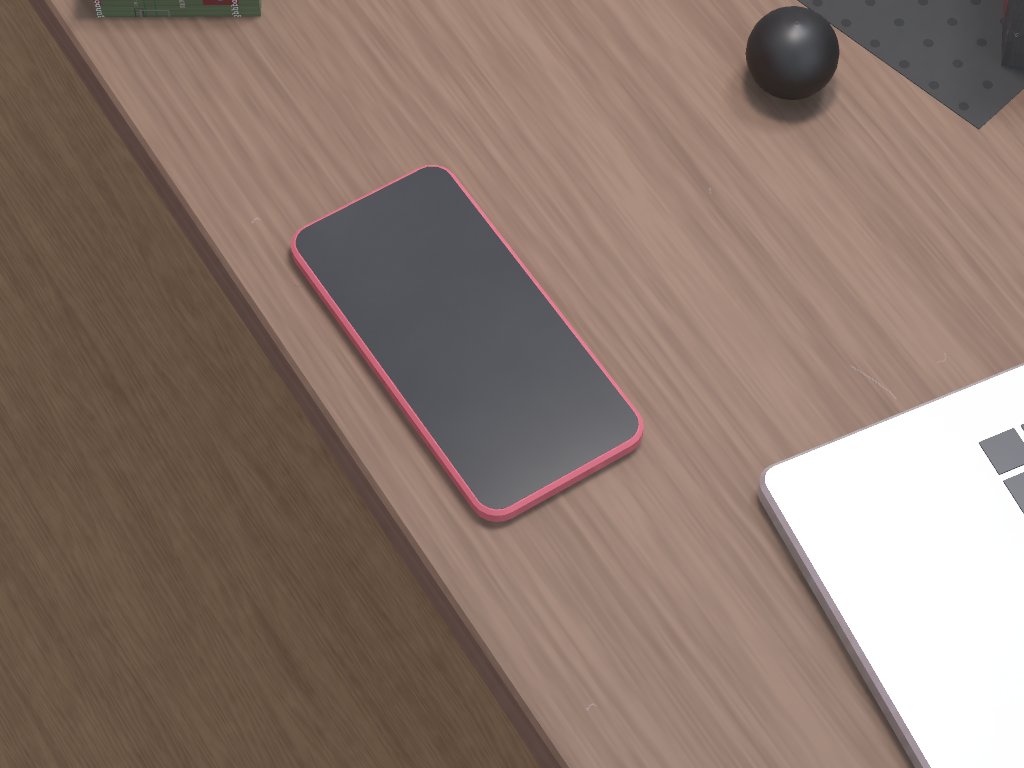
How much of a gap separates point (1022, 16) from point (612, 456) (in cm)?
26.8

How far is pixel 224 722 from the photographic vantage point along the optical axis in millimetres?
1828

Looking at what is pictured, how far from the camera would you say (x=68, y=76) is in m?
2.127

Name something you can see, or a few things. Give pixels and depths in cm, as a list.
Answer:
- phone [467,342]: 105.6 cm

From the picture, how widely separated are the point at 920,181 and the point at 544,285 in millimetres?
168

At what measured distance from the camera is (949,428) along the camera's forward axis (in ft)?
3.385

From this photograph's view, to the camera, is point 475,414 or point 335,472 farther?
point 335,472

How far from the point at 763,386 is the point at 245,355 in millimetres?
980

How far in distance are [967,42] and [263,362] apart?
930 millimetres

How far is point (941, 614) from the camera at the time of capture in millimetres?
989

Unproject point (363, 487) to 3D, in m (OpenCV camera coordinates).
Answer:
(-0.059, 0.041, 1.047)

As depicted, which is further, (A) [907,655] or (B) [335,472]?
(B) [335,472]

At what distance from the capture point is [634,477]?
1.033m

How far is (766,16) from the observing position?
111.4cm

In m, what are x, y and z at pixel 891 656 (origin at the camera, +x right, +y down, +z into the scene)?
(0.142, 0.102, 0.979)

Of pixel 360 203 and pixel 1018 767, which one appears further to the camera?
pixel 360 203

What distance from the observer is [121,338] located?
1.994m

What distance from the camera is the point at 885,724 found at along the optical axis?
978 mm
